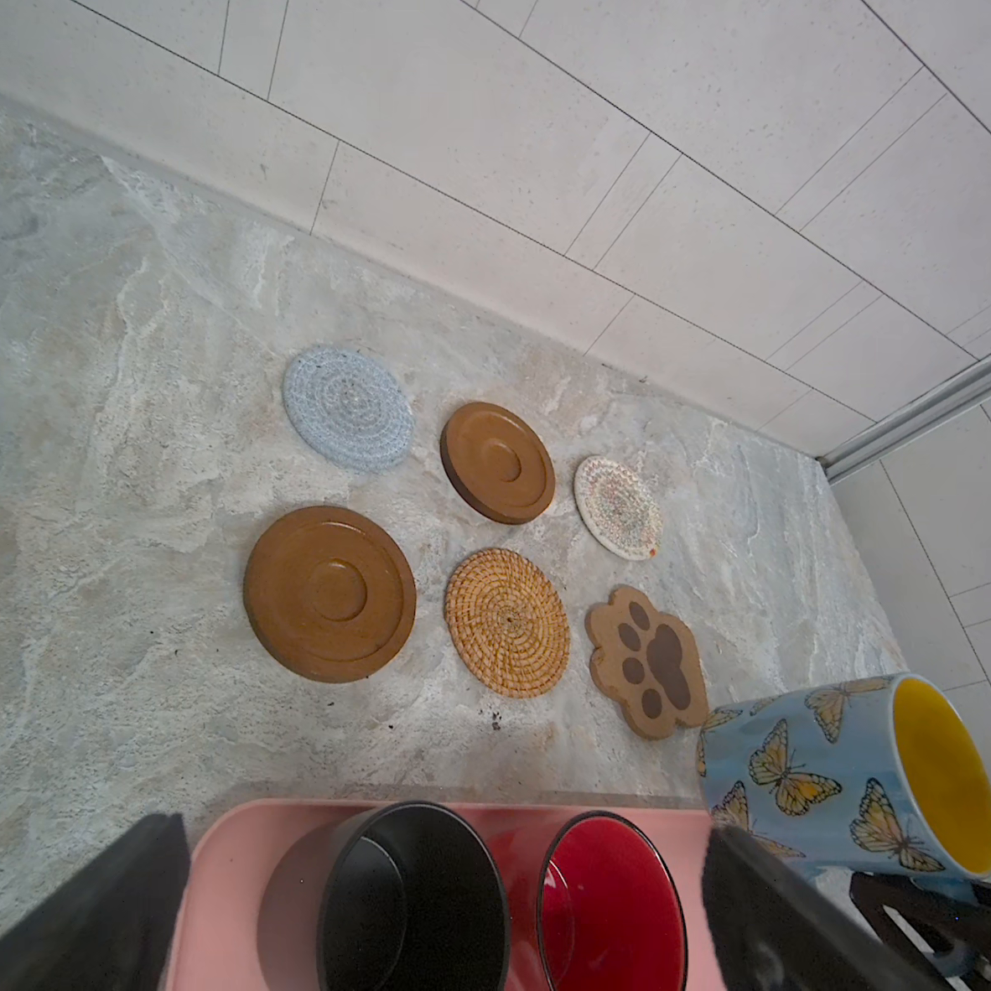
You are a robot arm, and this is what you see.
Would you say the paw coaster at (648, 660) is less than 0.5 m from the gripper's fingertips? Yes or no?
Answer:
yes
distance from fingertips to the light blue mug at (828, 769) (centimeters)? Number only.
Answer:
27.2
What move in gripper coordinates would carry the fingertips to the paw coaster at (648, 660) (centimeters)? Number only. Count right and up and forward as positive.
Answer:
17.1, -22.1, 30.5
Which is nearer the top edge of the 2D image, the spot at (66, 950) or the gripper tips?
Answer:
the gripper tips
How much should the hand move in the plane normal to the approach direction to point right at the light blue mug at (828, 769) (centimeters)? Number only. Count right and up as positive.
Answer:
19.1, -14.0
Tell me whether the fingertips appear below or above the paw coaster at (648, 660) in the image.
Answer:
below
